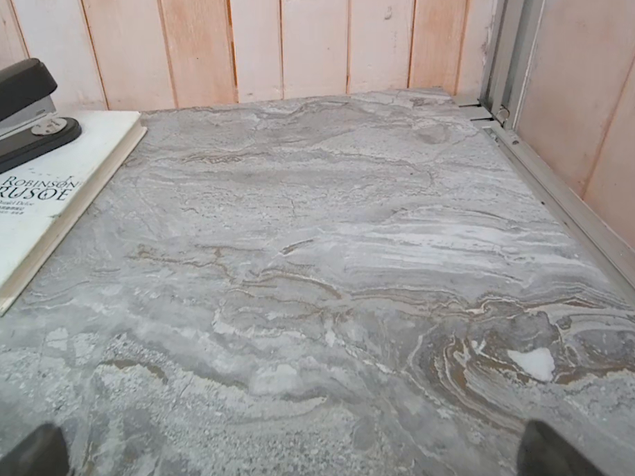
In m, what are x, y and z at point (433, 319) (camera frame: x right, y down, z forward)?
(0.064, 0.041, 0.272)

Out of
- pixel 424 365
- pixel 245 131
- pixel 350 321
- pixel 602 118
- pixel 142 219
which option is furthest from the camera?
pixel 245 131

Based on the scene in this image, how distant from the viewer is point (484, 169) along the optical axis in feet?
1.251

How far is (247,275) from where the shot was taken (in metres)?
0.298

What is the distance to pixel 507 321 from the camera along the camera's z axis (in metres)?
0.269

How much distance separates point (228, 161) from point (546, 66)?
0.991 ft

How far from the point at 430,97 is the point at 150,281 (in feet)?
1.093

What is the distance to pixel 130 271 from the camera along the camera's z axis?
0.988 ft

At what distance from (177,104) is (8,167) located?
0.572 ft

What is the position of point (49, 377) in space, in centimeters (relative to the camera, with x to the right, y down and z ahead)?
(-14.0, 6.7, 24.5)

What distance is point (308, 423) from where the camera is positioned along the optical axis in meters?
0.227

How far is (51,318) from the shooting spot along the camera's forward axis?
27.4 cm

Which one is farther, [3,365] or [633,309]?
[633,309]

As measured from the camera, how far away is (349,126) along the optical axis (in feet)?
1.434

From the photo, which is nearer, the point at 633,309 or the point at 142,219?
the point at 633,309

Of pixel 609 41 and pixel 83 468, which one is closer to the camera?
pixel 83 468

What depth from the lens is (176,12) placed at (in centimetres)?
42.0

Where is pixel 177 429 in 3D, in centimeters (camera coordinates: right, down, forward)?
(-6.6, 8.2, 22.5)

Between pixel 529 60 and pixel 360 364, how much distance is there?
347mm

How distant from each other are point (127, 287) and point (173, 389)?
0.261ft

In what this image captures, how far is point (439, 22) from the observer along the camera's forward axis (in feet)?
1.466

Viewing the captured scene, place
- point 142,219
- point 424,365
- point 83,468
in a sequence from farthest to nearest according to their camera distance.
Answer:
point 142,219
point 424,365
point 83,468

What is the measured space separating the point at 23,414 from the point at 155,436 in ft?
0.225
